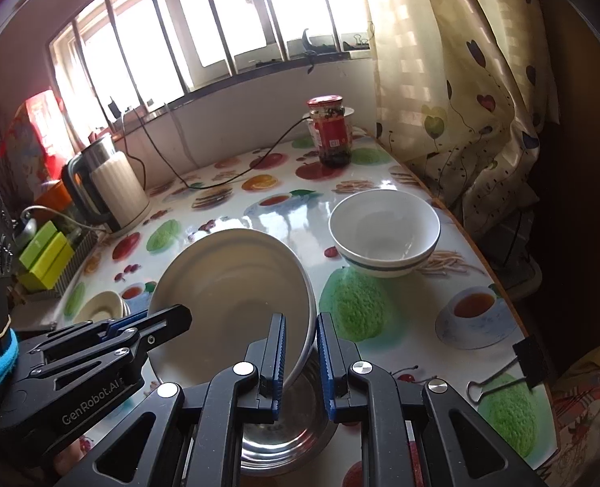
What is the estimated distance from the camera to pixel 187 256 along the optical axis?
155 millimetres

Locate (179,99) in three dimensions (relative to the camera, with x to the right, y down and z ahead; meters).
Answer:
(-0.323, -0.396, 0.534)

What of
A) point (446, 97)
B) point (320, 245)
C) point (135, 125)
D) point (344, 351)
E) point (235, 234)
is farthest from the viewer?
point (135, 125)

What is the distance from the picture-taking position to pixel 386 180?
389 millimetres

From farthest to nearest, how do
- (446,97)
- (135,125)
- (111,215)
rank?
(135,125) > (111,215) > (446,97)

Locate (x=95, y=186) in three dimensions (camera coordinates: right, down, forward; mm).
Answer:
(-456, -136, 402)

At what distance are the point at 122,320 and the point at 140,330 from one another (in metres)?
0.024

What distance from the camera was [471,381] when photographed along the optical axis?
0.484 ft

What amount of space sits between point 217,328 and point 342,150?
39.3 cm

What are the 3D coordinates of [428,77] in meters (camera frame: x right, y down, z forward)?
(0.254, -0.332, 0.359)

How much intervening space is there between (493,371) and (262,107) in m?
0.693

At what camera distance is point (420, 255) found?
0.189m

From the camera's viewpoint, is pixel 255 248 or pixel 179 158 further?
pixel 179 158

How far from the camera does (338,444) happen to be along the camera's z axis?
0.144 meters

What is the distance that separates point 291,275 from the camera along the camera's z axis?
144 mm

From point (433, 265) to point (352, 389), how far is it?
22.3 centimetres

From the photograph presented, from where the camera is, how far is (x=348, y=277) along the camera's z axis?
0.265 m

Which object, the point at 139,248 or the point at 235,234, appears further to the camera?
the point at 139,248

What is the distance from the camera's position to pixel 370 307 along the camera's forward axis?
231 mm

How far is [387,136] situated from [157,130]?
0.623 metres

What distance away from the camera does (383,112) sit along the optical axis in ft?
1.674

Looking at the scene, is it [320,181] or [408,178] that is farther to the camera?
[320,181]

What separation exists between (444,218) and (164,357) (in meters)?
0.343
